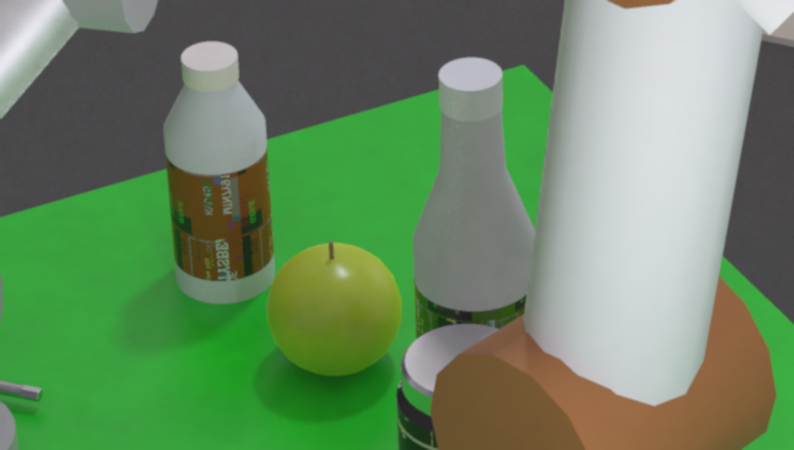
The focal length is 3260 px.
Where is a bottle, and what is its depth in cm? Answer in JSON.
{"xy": [218, 181], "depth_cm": 174.4}
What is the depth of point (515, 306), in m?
1.586
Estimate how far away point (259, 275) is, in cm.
179.0
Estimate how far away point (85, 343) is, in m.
1.763
